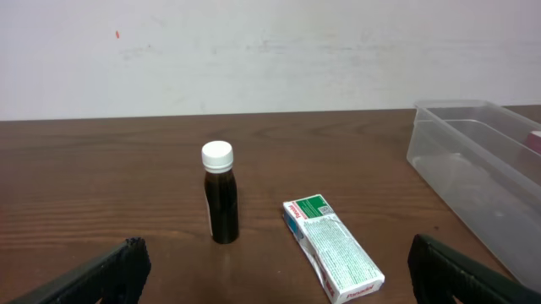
[INFO] the small dark bottle or the container seen at 474,157 in front: small dark bottle
[INFO] distance from camera to the box seen at 350,275 (meters): 0.243
[INFO] width of the small dark bottle in scene (meters): 0.030
[INFO] real distance the small dark bottle seen at 216,151 to the container seen at 474,157 (meters): 0.287
